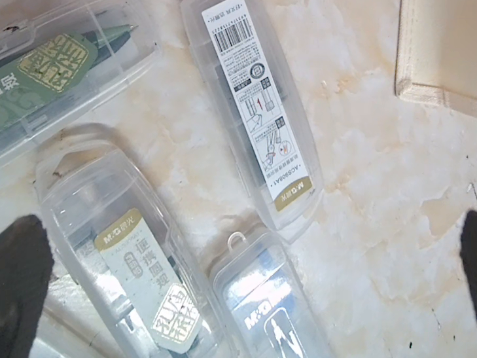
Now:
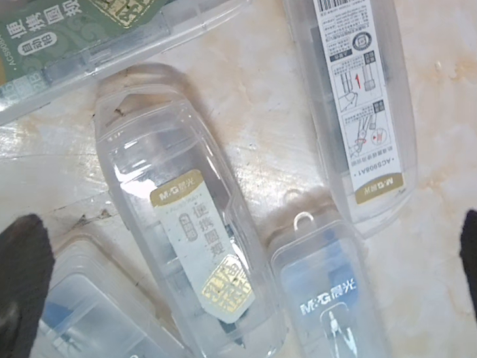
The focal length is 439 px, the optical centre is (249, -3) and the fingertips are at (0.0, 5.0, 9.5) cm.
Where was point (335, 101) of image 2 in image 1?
[244, 125]
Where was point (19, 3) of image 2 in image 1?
out of view
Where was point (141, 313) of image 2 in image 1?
out of view
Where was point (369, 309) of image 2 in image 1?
[307, 314]
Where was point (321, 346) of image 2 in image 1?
[270, 357]
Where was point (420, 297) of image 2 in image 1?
[350, 294]
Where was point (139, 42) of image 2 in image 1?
[71, 104]
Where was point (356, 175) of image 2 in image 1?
[272, 185]
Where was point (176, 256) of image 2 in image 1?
[125, 296]
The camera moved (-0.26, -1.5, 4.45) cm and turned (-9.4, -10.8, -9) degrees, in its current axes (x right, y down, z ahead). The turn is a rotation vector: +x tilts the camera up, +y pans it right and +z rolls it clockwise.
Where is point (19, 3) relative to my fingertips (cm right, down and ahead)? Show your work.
Same point in image 1: out of view, so can't triangulate
Depth: about 15.1 cm
Right of the camera = (x - centre x) * depth / focal length = (19 - 249) * 15.1 / 439 = -7.9 cm
Down from the camera = (y - centre y) * depth / focal length = (3 - (-3)) * 15.1 / 439 = 0.2 cm
Offset = (right, down, depth) - fingertips = (-7.9, 0.2, 15.1) - (0.0, 5.0, 9.5) = (-7.9, -4.8, 5.6) cm
Would closing now pinch that exact spot? no
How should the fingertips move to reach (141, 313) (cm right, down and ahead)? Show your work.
Same point in image 1: out of view, so can't triangulate
Depth: about 19.2 cm
Right of the camera: about -4.8 cm
Down from the camera: about 13.0 cm
Offset = (right, down, depth) - fingertips = (-4.8, 13.0, 19.2) - (0.0, 5.0, 9.5) = (-4.8, 8.0, 9.7) cm
Would closing now pinch that exact spot? no
